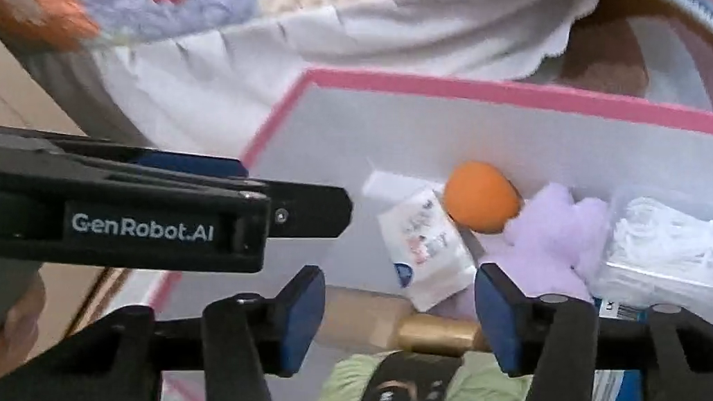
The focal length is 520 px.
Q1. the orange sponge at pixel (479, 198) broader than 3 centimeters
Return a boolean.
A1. true

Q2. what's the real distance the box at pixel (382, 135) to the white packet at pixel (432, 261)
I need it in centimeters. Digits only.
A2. 9.7

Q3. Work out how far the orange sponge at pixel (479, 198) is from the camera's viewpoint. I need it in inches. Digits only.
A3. 11.8

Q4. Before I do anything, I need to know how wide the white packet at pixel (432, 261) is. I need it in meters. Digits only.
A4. 0.039

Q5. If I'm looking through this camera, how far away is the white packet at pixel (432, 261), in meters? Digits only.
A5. 0.278

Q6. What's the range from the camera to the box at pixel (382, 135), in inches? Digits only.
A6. 13.3

